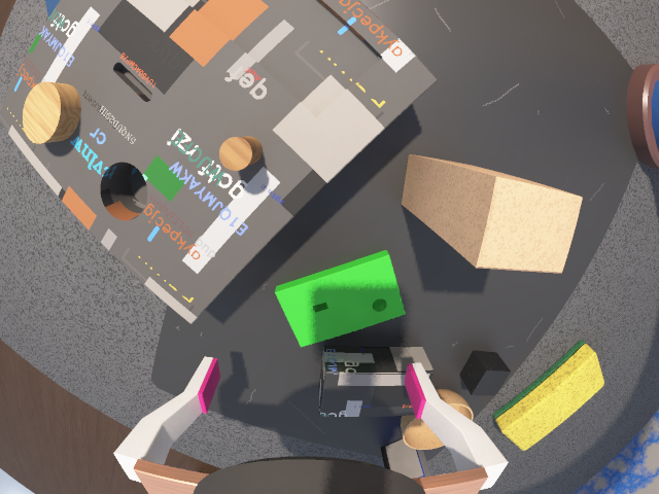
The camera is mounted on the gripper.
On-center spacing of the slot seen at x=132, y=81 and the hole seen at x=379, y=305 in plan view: 17 cm
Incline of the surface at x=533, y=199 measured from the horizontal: 0 degrees
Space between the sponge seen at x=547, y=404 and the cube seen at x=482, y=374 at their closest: 6 cm
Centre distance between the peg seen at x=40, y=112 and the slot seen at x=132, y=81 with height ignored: 4 cm
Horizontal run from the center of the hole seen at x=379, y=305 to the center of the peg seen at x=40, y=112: 20 cm
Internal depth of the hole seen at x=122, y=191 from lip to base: 3 cm
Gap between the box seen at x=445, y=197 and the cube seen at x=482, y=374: 11 cm
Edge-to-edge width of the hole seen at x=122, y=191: 3 cm
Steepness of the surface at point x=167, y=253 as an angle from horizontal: 0 degrees
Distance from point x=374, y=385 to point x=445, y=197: 13 cm
